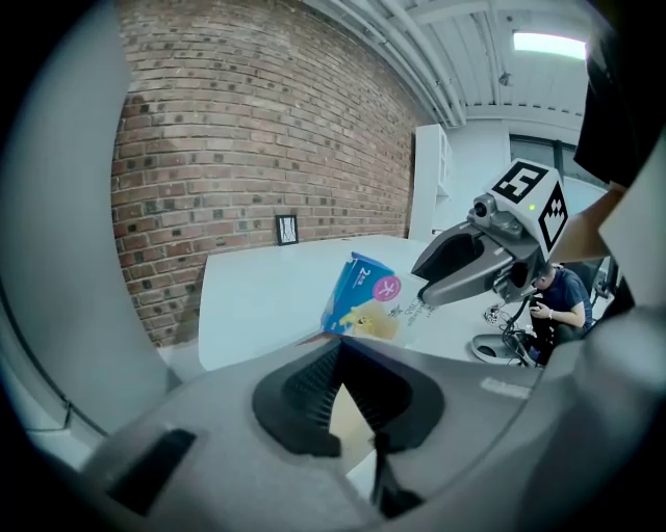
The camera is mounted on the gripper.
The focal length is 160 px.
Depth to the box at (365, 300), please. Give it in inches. I'd say 6.0 inches.
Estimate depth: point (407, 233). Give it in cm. Looks like 176.1 centimetres.
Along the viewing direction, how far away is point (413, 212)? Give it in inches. Roughly 60.8 inches.
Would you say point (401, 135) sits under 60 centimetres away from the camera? No.
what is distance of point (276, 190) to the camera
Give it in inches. 27.4 inches, roughly.
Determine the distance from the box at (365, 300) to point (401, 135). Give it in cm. 177.6 centimetres
